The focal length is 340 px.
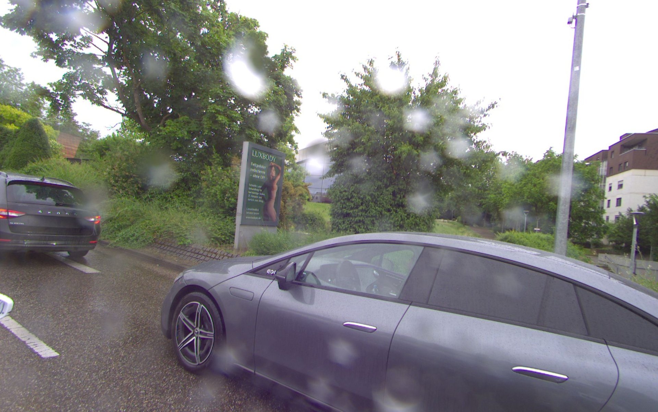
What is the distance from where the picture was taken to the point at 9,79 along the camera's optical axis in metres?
42.4

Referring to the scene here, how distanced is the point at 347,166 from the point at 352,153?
0.34 metres

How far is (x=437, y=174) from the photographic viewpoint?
777 cm

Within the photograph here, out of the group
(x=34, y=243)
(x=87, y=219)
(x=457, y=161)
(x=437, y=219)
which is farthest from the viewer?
(x=437, y=219)

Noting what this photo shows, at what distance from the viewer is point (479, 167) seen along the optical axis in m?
7.55

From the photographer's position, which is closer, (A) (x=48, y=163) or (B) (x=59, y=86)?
(B) (x=59, y=86)

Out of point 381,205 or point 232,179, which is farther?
point 232,179

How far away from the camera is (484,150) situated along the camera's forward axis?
23.8 feet

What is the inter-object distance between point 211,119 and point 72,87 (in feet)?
26.6

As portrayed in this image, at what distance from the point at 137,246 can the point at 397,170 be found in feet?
21.9

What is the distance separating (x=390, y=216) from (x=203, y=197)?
6.42 metres

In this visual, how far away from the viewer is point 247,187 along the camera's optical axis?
816 cm

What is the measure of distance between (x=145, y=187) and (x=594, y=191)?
43989 mm

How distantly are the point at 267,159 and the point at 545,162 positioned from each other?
40.0 meters

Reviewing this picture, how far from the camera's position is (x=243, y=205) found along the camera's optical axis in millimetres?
8131

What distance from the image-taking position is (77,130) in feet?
218

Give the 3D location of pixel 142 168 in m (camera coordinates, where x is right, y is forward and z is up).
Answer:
(-6.61, 11.88, 1.58)

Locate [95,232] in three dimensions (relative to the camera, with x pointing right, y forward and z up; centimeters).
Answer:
(-433, 622, -30)

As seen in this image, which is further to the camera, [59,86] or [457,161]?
[59,86]

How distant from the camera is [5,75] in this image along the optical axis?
42.3m

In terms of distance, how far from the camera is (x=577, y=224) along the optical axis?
38197mm

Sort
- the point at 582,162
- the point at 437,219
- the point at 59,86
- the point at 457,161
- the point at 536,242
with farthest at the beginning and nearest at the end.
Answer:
the point at 582,162
the point at 536,242
the point at 59,86
the point at 437,219
the point at 457,161

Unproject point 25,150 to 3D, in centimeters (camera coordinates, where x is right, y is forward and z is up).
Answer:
(-1861, 2063, 379)
